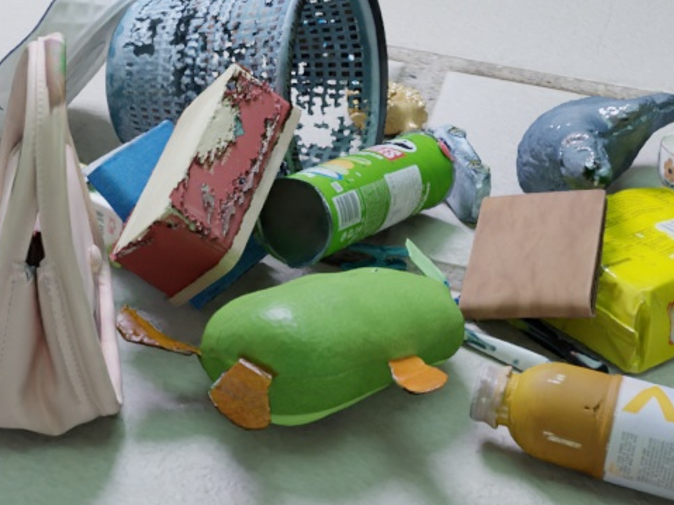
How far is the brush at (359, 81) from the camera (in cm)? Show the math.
Opposite edges: (287, 96), (422, 96)
Real size across the view ~ 14.3 cm
Size in pixels = 422 - 287 = 135 px
Focal length ~ 1290 px
Distance = focal length * real size / size in pixels = 1290 * 14.3 / 135 = 136.6 cm
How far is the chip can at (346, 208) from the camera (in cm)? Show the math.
Opposite edges: (261, 232), (454, 167)
Real size across the view ~ 16.3 cm
Size in pixels = sqrt((454 - 261)**2 + (232 - 167)**2) = 204 px
Distance = focal length * real size / size in pixels = 1290 * 16.3 / 204 = 103.1 cm
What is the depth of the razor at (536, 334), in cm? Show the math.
Opposite edges: (466, 325), (611, 370)
Real size across the view ~ 11.4 cm
Size in pixels = sqrt((611 - 466)**2 + (370 - 325)**2) = 152 px
Distance = focal length * real size / size in pixels = 1290 * 11.4 / 152 = 96.8 cm
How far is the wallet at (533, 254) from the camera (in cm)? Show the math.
Opposite edges: (469, 255), (600, 255)
Real size across the view ~ 9.9 cm
Size in pixels = 600 - 469 = 131 px
Distance = focal length * real size / size in pixels = 1290 * 9.9 / 131 = 97.5 cm
